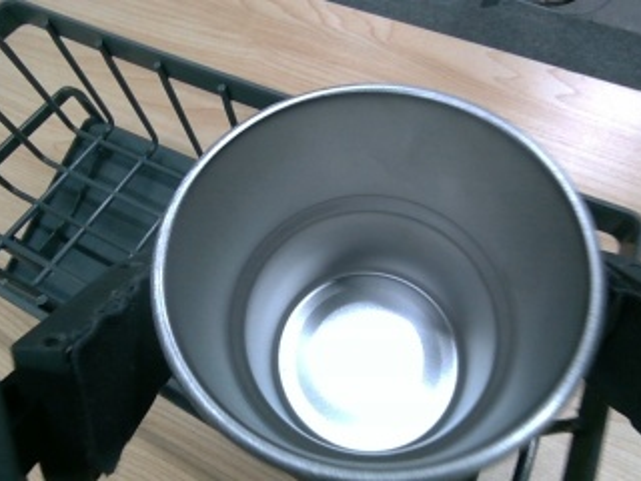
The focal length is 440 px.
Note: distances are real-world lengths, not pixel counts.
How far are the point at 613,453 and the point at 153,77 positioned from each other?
32.8cm

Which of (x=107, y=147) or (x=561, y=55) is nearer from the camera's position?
(x=107, y=147)

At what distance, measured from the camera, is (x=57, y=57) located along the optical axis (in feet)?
1.036

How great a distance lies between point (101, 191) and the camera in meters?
0.213

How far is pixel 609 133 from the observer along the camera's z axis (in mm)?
245

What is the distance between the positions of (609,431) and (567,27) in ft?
4.714

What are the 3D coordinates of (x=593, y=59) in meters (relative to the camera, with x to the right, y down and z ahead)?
(0.772, -0.511, 1.191)

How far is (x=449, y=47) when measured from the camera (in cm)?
29.0

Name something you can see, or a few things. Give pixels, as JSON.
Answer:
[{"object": "steel cup", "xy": [377, 279]}]

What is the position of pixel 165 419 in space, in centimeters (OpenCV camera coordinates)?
(-6.7, 7.8, 19.1)

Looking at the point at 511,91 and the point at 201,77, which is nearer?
the point at 201,77

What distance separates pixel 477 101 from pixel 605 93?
79 mm

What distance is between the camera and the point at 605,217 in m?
0.110

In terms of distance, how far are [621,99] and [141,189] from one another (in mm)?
280

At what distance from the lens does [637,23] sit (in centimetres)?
124.3

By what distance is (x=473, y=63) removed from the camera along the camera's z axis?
0.921 ft

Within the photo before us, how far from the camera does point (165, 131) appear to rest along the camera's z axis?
27.0cm
